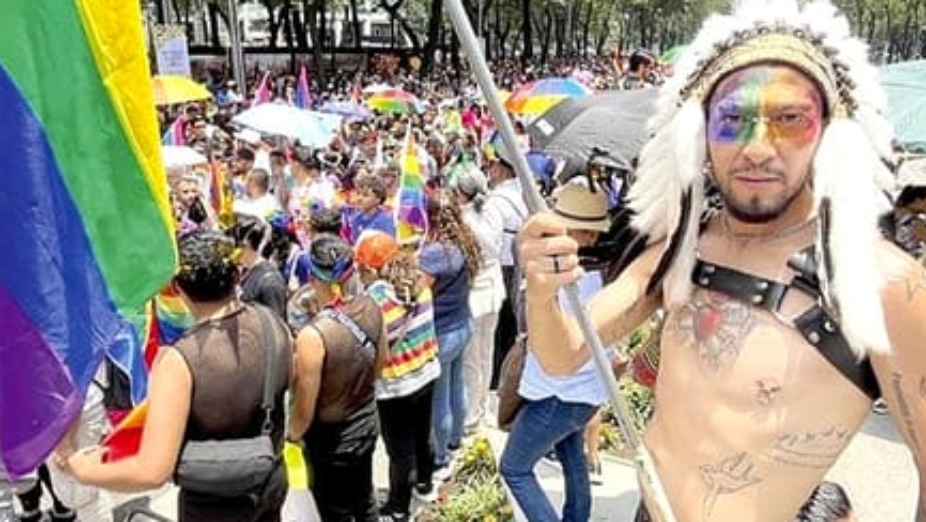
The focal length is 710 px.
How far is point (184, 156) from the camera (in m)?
5.95
